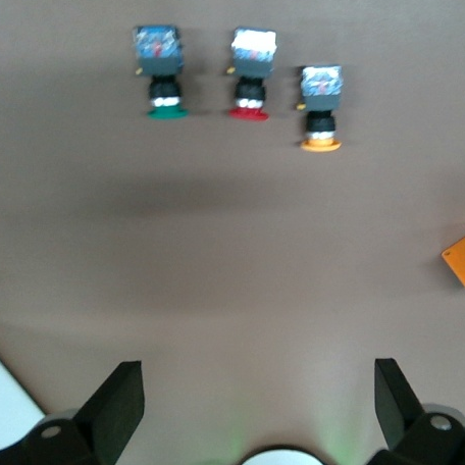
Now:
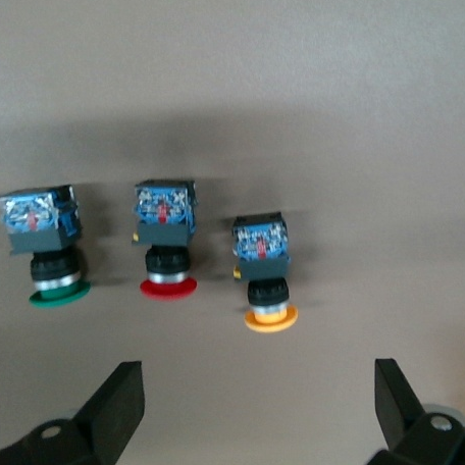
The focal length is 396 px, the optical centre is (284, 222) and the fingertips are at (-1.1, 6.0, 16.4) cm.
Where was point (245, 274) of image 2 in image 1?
[307, 106]
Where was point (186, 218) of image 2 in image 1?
[268, 59]
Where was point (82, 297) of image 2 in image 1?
[182, 116]
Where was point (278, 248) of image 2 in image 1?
[334, 87]
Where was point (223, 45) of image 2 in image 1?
out of view
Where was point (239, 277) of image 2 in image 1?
[302, 108]
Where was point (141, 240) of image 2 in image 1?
[234, 71]
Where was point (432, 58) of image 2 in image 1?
out of view
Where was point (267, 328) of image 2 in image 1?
[317, 149]
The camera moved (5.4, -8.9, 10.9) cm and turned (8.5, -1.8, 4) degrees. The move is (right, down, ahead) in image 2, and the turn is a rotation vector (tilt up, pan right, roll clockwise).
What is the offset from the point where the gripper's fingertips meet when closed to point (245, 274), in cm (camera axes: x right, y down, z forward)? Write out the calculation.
In image 1: (307, 106)
Lens distortion: small
With the camera's turn undone = (307, 106) rotated by (-8.5, 1.8, -4) degrees = (313, 166)
Shift in y = 166 - 274 = -108 px
Pixels from centre = 166 - 222 = -56 px
Depth = (focal length * move down - pixels from centre * move ahead) / shift = (396 * (-8.9) - (-56) * 10.9) / (-108) = (-3524.4 - (-610.4)) / (-108) = -2914 / (-108) = 27.0 cm
Right of the camera = (x - centre x) * depth / focal length = (245 - 284) * 27.0 / 396 = -2.7 cm
Down from the camera = (y - centre y) * depth / focal length = (274 - 222) * 27.0 / 396 = 3.5 cm
From the fingertips = (right, down, depth) - fingertips = (-2.7, 3.5, 27.0) - (-1.1, 6.0, 16.4) = (-1.6, -2.5, 10.6) cm
Between the fingers? no
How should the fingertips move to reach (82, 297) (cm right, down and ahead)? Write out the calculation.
In image 1: (182, 116)
Lens distortion: small
With the camera's turn undone = (182, 116) rotated by (-8.5, 1.8, -4) degrees = (193, 184)
Shift in y = 184 - 297 = -113 px
Pixels from centre = 184 - 222 = -38 px
Depth = (focal length * move down - pixels from centre * move ahead) / shift = (396 * (-8.9) - (-38) * 10.9) / (-113) = (-3524.4 - (-414.2)) / (-113) = -3110.2 / (-113) = 27.5 cm
Right of the camera ≈ -14.2 cm
Down from the camera ≈ 5.2 cm
From the fingertips = (right, down, depth) - fingertips = (-14.2, 5.2, 27.5) - (-1.1, 6.0, 16.4) = (-13.1, -0.8, 11.1) cm
Between the fingers? no
